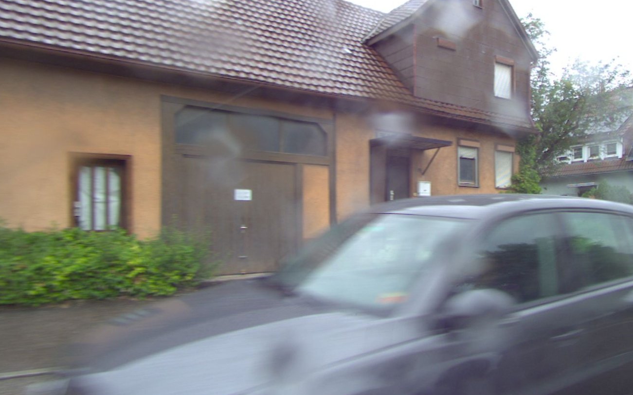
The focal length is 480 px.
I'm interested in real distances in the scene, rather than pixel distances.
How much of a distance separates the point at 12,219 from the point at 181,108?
3401 millimetres

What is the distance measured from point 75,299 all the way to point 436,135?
944 cm

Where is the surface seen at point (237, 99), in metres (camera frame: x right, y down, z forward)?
(-1.62, -1.98, 10.45)

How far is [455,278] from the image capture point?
12.7ft

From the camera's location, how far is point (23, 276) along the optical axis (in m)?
7.21

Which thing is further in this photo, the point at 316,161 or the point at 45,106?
the point at 316,161

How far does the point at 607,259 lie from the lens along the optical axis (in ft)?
8.92

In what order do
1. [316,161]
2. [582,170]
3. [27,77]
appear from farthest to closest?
[582,170] → [316,161] → [27,77]

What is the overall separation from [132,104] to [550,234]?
8541mm

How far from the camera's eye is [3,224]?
27.5ft

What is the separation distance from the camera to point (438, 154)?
13085 millimetres

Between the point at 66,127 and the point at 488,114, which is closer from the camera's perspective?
the point at 66,127

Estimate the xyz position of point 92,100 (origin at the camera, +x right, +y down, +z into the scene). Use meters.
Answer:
(-3.94, -1.65, 9.16)

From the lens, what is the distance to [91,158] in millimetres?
9325

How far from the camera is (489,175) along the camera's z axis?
553 inches

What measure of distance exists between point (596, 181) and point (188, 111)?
66.9 ft

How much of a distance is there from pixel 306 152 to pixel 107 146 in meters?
4.98

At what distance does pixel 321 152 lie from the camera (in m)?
11.9

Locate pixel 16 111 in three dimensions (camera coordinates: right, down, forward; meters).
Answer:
(-4.91, -1.35, 8.65)

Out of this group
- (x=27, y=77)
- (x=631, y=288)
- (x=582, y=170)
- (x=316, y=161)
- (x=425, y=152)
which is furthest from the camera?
(x=582, y=170)

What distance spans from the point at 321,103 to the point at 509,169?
689cm

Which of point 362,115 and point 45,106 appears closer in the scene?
point 45,106

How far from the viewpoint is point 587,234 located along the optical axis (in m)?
2.81
